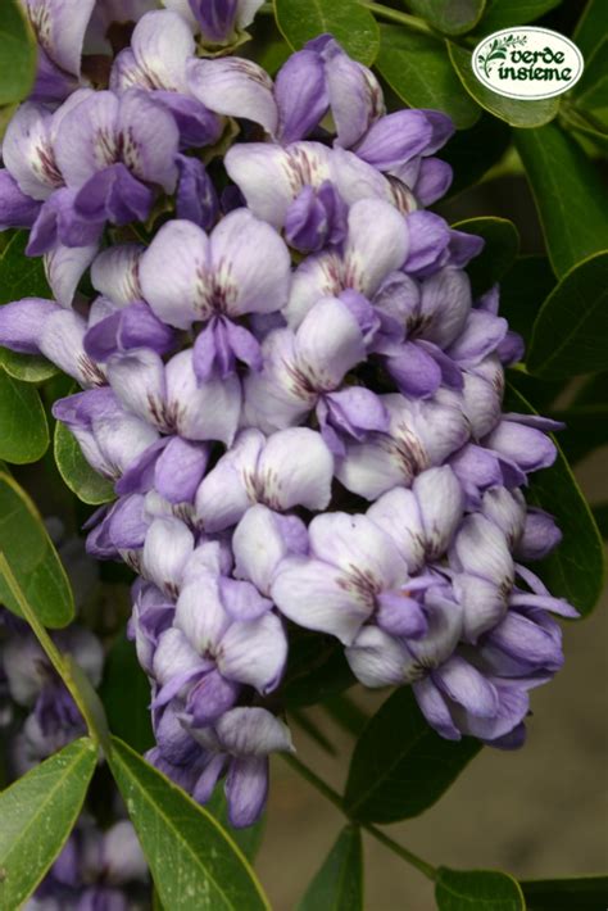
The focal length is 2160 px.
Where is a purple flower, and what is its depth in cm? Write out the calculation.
Pixel: (307, 189)
Edges: (228, 173), (413, 207)
Apparent size = √((413 - 228)² + (207 - 173)²) = 188 px
Physical size ≈ 2.0 cm
Depth = focal length · physical size / apparent size = 2160 · 2.0 / 188 = 23.0 cm
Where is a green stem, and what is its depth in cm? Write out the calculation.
Pixel: (363, 825)
Edges: (281, 753), (435, 878)
Apparent size = √((435 - 281)² + (878 - 753)²) = 198 px
Physical size ≈ 2.7 cm
Depth = focal length · physical size / apparent size = 2160 · 2.7 / 198 = 29.5 cm
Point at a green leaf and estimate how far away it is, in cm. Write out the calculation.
Pixel: (574, 522)
Edges: (512, 386), (589, 612)
Apparent size = √((589 - 512)² + (612 - 386)²) = 239 px
Physical size ≈ 2.9 cm
Depth = focal length · physical size / apparent size = 2160 · 2.9 / 239 = 26.2 cm
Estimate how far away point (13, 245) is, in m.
0.258
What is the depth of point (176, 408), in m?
0.234
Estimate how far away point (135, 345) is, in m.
0.234
